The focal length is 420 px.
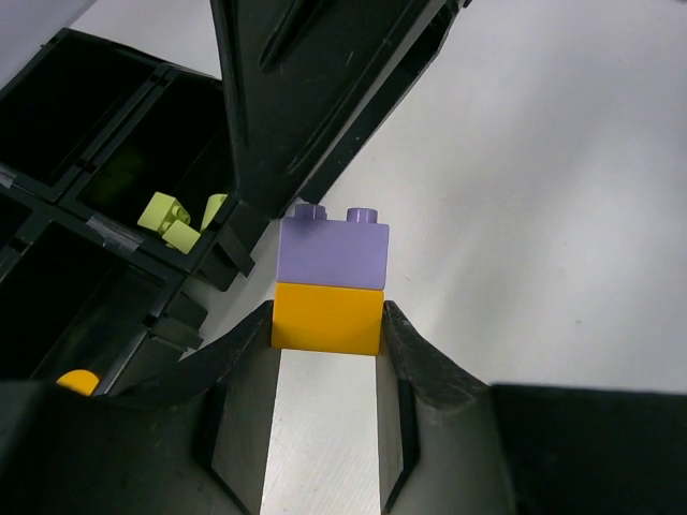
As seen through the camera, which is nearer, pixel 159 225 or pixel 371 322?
pixel 371 322

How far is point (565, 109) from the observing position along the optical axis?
38.2cm

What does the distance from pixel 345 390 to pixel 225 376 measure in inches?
9.19

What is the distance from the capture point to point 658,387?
289 mm

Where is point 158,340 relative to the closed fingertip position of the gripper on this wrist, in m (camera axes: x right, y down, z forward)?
(-0.108, 0.031, 0.111)

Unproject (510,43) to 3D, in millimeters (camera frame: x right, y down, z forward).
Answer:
(172, -221, 417)

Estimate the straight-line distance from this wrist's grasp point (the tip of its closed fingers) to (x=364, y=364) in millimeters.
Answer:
172

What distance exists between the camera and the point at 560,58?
15.96 inches

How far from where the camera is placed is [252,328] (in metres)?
0.11

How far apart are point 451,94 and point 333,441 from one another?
323mm

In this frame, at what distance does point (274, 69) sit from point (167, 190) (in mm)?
311

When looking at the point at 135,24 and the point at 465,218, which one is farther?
the point at 135,24

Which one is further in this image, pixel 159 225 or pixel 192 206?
pixel 192 206

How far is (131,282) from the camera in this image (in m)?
0.34

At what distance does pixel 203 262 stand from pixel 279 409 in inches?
4.68

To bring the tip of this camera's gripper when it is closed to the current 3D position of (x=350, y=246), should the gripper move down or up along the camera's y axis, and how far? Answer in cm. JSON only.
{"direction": "up", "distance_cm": 2.2}

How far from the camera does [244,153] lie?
100 millimetres

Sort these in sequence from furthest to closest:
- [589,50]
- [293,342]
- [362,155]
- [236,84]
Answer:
[589,50] → [362,155] → [293,342] → [236,84]

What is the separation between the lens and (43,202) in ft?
0.95

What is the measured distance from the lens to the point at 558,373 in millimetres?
297

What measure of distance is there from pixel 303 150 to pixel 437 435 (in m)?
0.07

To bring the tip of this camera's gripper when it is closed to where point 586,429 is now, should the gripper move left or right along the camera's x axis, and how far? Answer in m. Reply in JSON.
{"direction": "right", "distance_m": 0.024}

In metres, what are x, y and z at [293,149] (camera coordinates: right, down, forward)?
(-0.011, -0.027, 0.099)

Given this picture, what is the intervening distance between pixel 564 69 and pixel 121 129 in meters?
0.40

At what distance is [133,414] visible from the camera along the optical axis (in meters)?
0.04

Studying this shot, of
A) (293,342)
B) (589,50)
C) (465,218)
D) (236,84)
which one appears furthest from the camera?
(589,50)

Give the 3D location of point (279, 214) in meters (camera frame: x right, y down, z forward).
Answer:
(-0.015, -0.012, 0.103)
